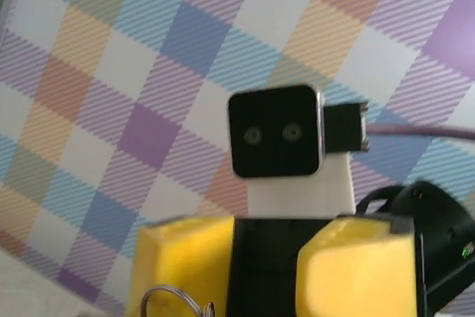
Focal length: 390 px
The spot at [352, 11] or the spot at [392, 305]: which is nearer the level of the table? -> the spot at [392, 305]
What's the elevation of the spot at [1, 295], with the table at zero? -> 0.0 inches
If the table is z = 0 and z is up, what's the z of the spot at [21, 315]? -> 0.0 inches
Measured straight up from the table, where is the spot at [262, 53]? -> 19.7 inches
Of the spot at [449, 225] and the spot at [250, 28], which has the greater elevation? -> the spot at [250, 28]
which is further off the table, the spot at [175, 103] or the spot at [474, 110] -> the spot at [474, 110]
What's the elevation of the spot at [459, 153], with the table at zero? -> 20.1 inches
